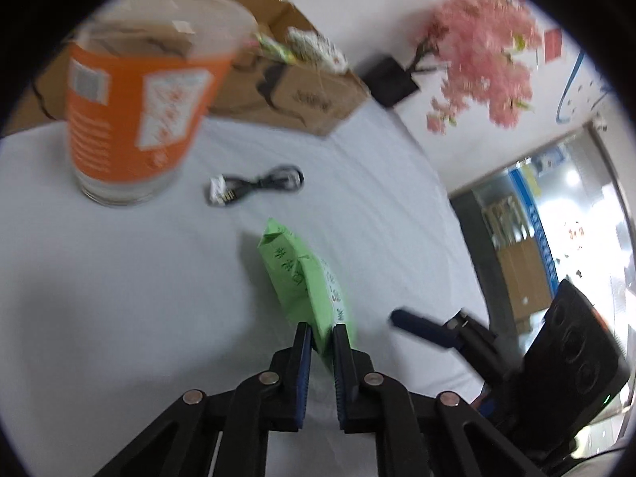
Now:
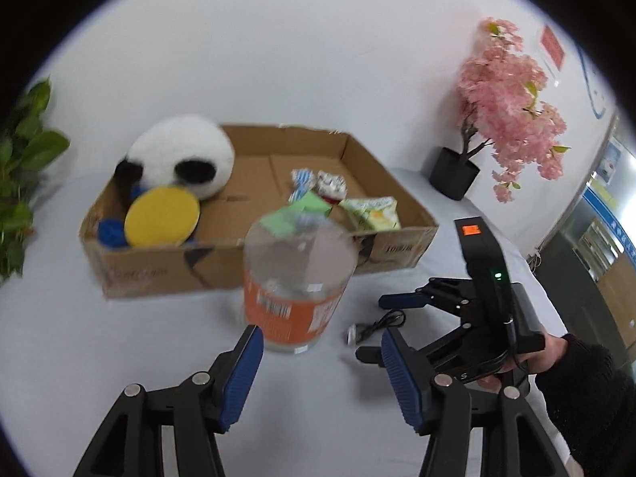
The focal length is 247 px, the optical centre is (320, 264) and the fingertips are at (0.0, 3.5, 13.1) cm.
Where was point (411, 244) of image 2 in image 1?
[329, 101]
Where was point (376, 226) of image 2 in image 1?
[291, 65]
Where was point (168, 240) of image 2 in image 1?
out of view
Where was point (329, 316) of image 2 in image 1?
[182, 127]
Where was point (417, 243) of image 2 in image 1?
[337, 104]
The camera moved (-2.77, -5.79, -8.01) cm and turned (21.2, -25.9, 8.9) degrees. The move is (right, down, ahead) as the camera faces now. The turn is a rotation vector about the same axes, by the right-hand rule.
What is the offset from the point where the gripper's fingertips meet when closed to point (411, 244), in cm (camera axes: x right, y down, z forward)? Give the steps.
Same point in image 1: (329, 101)
Lens distortion: too large to triangulate
Estimated depth ≈ 30.0 cm
Right of the camera ≈ 11.6 cm
Down from the camera ≈ -2.6 cm
From the fingertips = (right, down, depth) − fingertips = (11.6, -2.6, 30.0) − (0.0, 3.5, 13.1) = (11.6, -6.1, 16.9) cm
If I closed now, would that point be between the fingertips? no
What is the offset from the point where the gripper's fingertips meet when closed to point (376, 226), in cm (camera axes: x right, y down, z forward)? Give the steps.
Same point in image 1: (291, 65)
Lens distortion: too large to triangulate
Estimated depth ≈ 29.5 cm
Right of the camera ≈ 6.9 cm
Down from the camera ≈ -4.7 cm
From the fingertips = (right, down, depth) − fingertips = (6.9, -4.7, 29.5) − (0.0, 3.5, 13.1) = (6.9, -8.2, 16.4) cm
If I closed now, would that point be between the fingertips? no
